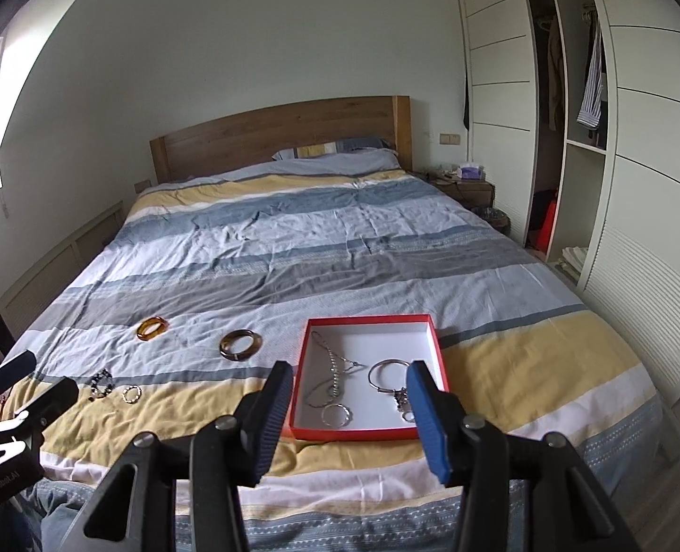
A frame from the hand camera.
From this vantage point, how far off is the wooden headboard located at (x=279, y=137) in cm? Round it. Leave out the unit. 176
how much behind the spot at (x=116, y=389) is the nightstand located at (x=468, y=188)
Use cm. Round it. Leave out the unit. 131
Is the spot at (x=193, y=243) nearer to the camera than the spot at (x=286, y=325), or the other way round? spot at (x=286, y=325)
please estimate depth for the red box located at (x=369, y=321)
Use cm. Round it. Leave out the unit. 48
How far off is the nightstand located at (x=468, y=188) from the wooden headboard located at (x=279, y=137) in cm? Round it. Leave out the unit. 129
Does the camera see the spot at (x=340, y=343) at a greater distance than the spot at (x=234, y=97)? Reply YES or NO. NO
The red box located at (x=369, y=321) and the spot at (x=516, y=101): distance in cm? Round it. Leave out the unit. 164
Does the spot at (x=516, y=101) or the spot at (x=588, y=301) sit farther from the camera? spot at (x=516, y=101)
